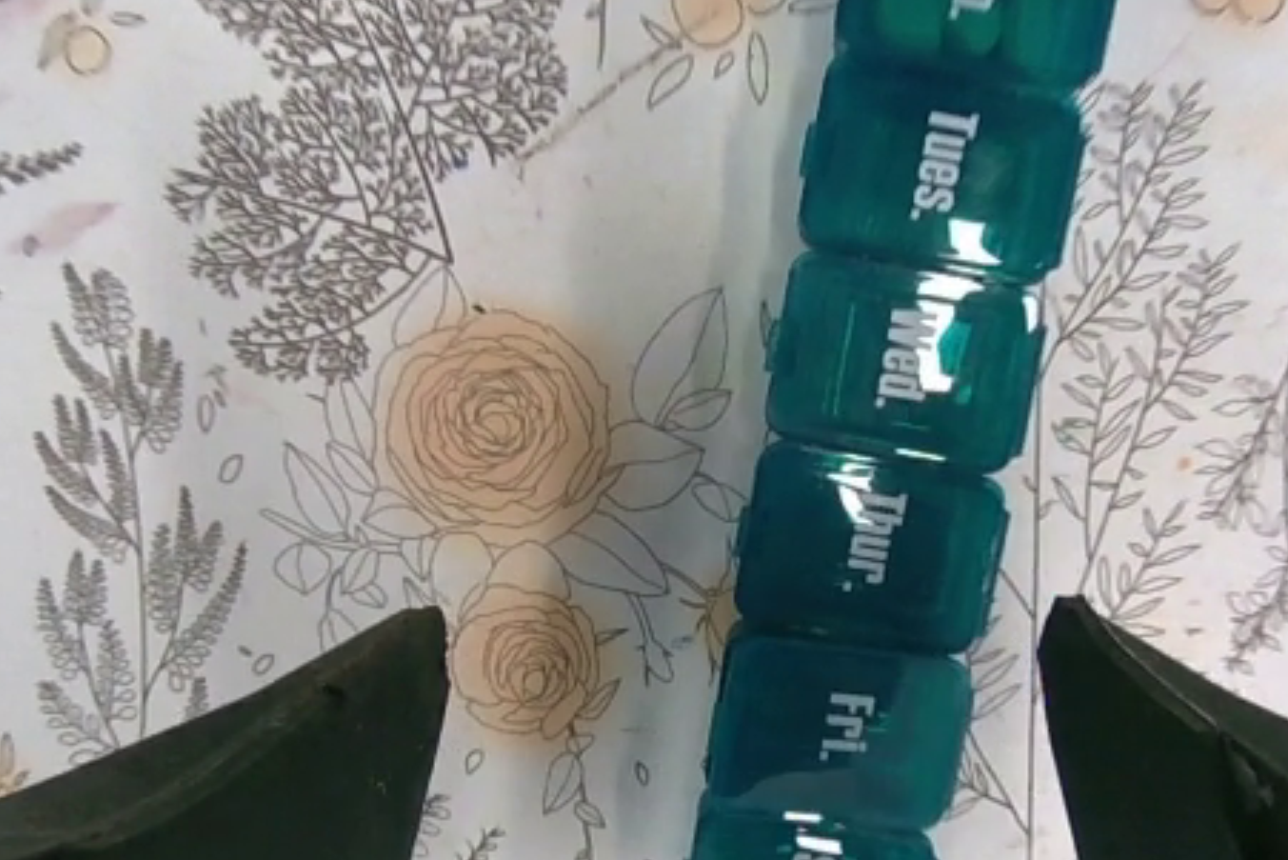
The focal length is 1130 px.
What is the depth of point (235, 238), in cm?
18.6
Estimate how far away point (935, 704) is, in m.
0.17
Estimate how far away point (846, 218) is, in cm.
16.5
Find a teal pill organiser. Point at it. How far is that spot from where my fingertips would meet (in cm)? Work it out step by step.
Where the fingertips would meet: pixel (744, 634), depth: about 14.9 cm
Teal pill organiser: pixel (929, 170), depth: about 16.4 cm
Ahead = object depth - fingertip depth = 16.4 - 14.9 = 1.5 cm
Right of the fingertips: about 2.7 cm
Down from the fingertips: about -6.6 cm
Total distance = sqrt(ahead^2 + right^2 + down^2) = sqrt(1.5^2 + 2.7^2 + (-6.6)^2) = 7.3 cm
